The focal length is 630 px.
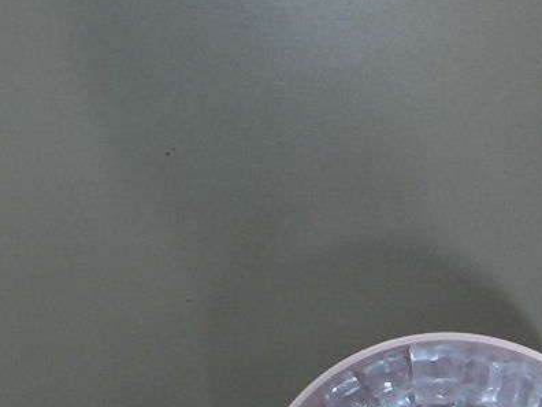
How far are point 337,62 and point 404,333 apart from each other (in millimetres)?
179

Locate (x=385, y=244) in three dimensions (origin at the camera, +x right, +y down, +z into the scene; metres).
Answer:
(0.072, 0.026, 0.396)

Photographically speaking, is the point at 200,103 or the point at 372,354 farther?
the point at 200,103

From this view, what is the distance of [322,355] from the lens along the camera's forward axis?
395mm

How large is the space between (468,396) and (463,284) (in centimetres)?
8.5

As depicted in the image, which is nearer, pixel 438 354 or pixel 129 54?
pixel 438 354

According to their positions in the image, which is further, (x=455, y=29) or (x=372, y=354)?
(x=455, y=29)

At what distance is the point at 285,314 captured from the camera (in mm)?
401

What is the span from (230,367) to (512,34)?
278mm

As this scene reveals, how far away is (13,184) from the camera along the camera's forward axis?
17.26 inches

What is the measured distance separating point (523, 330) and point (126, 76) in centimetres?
30.5

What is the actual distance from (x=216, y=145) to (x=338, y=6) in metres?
0.122

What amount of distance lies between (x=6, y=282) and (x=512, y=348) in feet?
1.057

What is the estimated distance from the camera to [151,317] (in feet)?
1.361

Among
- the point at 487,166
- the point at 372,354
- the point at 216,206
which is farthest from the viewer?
the point at 216,206

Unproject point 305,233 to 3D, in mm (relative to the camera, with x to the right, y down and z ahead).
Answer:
(22, 19, 404)

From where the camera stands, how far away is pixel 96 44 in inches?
17.29

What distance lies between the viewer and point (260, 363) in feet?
1.315

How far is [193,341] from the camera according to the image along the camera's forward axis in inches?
16.10

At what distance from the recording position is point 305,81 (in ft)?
1.358

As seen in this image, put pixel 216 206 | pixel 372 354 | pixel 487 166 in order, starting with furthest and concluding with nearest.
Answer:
1. pixel 216 206
2. pixel 487 166
3. pixel 372 354

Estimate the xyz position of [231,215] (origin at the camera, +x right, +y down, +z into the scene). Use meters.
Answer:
(-0.025, 0.008, 0.413)

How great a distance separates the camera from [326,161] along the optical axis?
407mm
